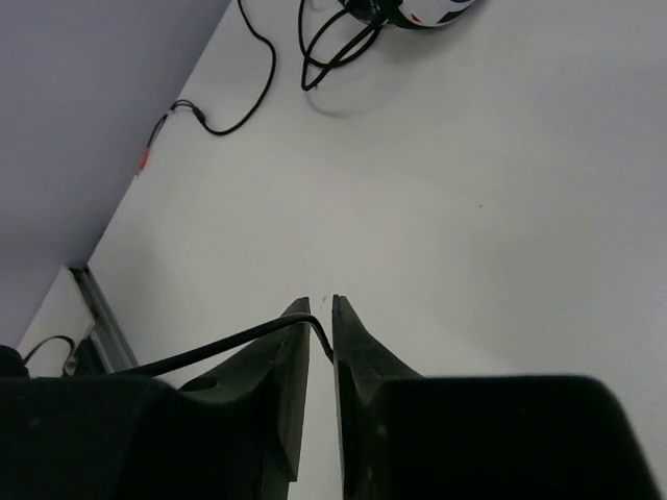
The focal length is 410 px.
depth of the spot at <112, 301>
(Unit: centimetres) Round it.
53
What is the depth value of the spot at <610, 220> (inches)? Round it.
9
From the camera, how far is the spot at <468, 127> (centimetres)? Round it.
29
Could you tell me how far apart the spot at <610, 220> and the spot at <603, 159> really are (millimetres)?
36
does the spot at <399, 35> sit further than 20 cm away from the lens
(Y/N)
Y
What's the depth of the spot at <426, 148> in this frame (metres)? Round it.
0.30
